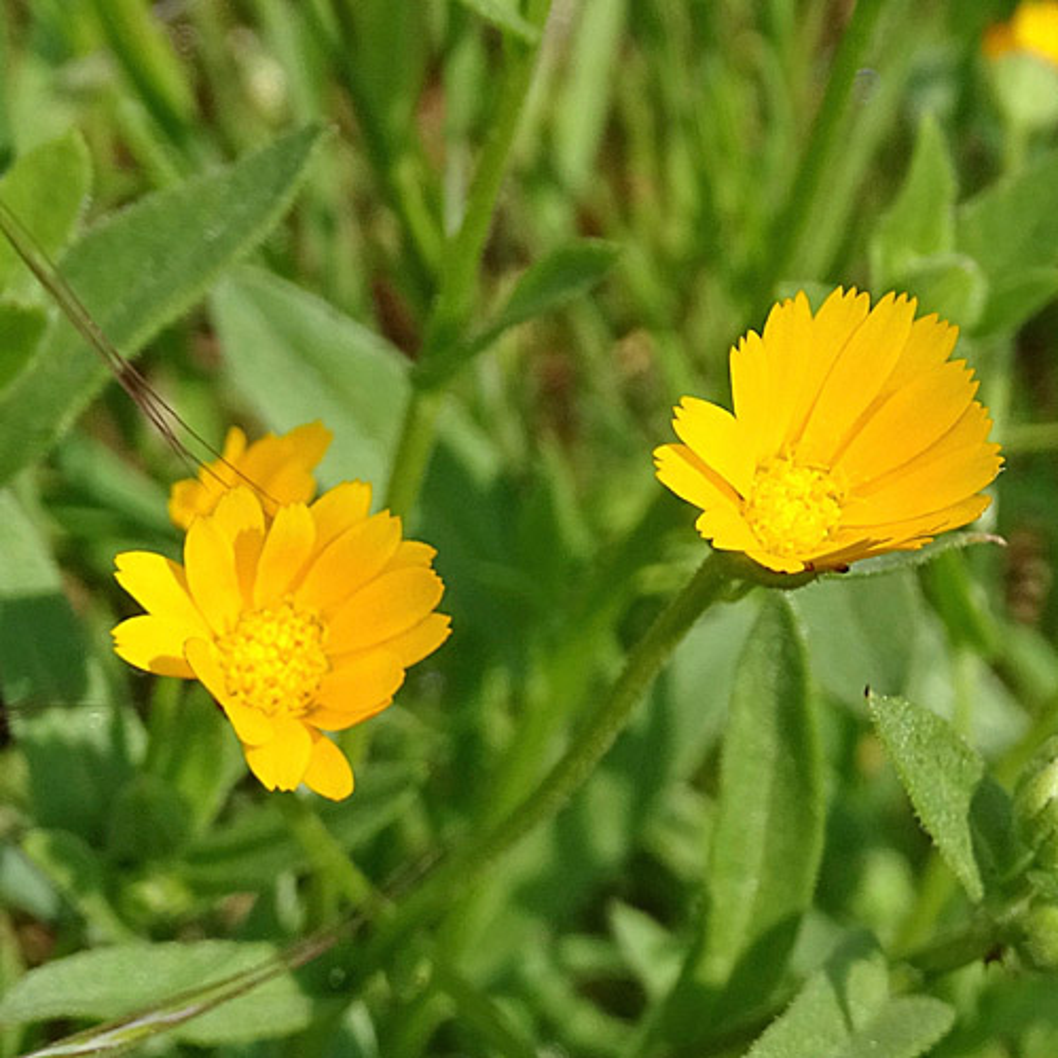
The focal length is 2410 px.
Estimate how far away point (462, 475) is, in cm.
18.6
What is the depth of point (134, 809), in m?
0.150
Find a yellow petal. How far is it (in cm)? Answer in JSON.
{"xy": [855, 379], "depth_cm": 12.9}
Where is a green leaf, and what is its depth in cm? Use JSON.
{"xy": [756, 834], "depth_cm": 14.6}
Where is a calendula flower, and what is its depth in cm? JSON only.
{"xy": [836, 439], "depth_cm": 13.1}
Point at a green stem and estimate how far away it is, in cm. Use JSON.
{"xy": [563, 769], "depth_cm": 13.2}
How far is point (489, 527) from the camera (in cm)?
18.7
